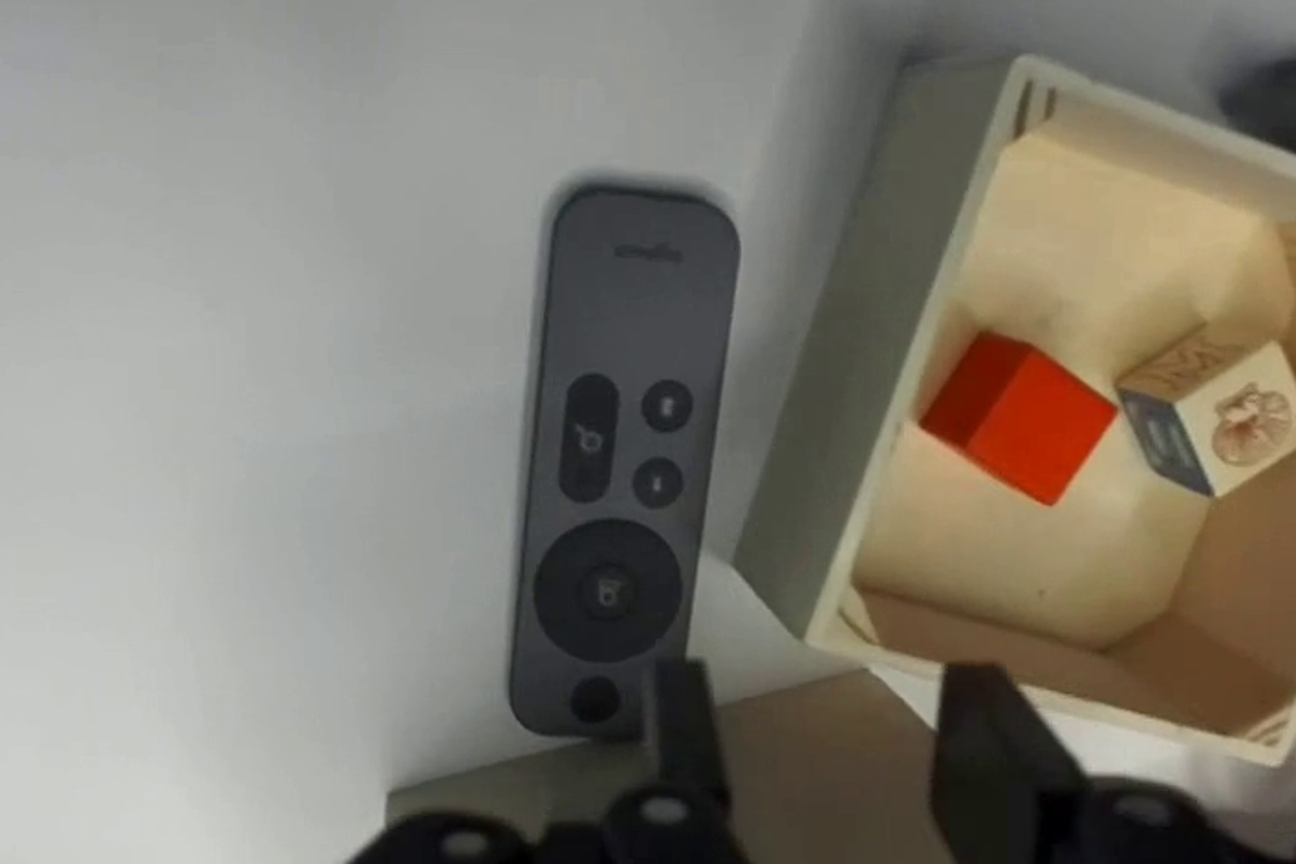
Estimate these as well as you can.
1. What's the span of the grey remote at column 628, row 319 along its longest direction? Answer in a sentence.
The estimated length of the grey remote at column 628, row 319 is 5.6 in.
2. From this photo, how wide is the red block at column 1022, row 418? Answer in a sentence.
The span of the red block at column 1022, row 418 from edge to edge is 1.6 in.
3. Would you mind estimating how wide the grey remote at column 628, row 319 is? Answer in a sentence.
Side to side, the width of the grey remote at column 628, row 319 is about 1.9 in.
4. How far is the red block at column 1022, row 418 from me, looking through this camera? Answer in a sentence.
The red block at column 1022, row 418 is at a depth of 12.9 in.
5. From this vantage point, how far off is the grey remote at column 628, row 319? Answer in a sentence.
The grey remote at column 628, row 319 lies at roughly 13.0 in from the camera.
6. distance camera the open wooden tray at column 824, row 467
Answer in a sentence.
The estimated depth of the open wooden tray at column 824, row 467 from the camera is 12.5 in.
